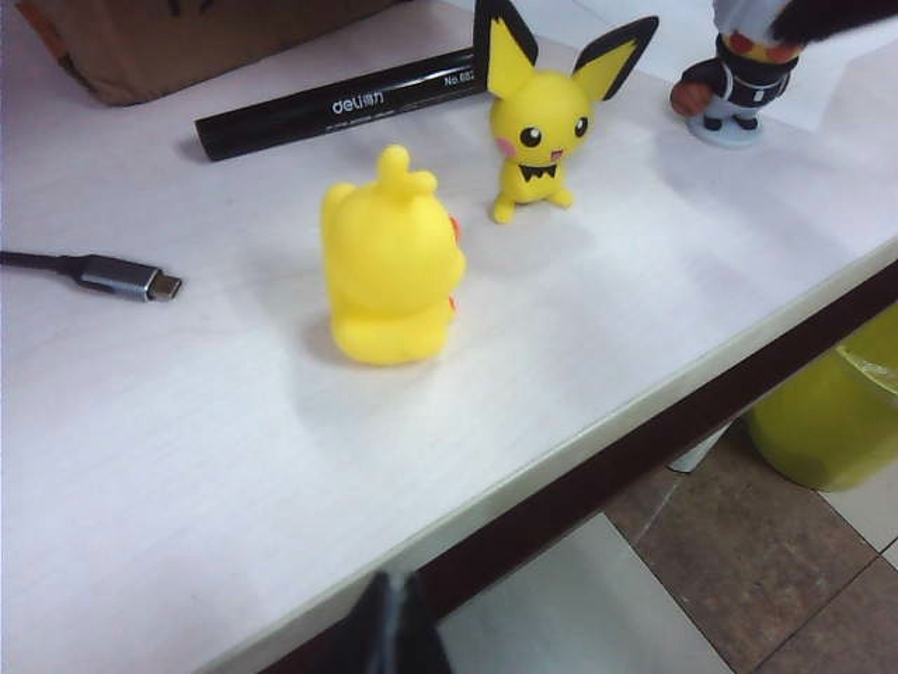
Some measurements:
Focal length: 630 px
find the forward offset of the doll seen at (737, 84) from the fingertips along the approach axis
Give it in cm. Reply in plain English.
Answer:
Approx. 19.3 cm.
Find the gripper-frame vertical offset from the pointing axis to the doll seen at (737, 84). Give it in cm. Reply in plain English.
Answer:
4.6 cm up relative to the gripper axis.
What's the sideways correction so the jaws line up with the doll seen at (737, 84), in cm? Reply in plain English.
Answer:
About 11.1 cm to the right.
